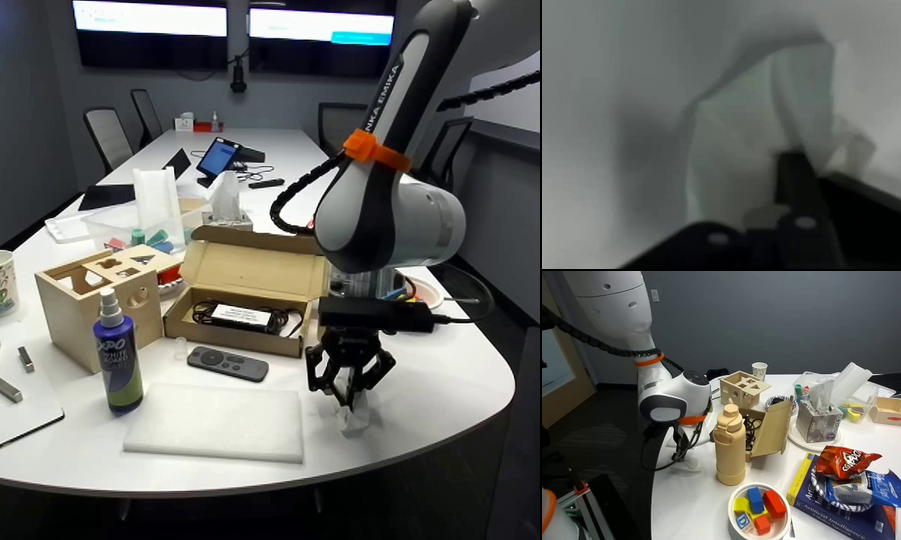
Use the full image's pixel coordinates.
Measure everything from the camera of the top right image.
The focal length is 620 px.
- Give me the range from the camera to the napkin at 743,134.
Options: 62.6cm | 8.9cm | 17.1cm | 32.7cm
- 17.1cm
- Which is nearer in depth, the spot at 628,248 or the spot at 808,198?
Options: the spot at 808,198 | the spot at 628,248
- the spot at 808,198
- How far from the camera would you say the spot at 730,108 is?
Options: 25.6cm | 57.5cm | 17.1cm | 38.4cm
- 17.1cm
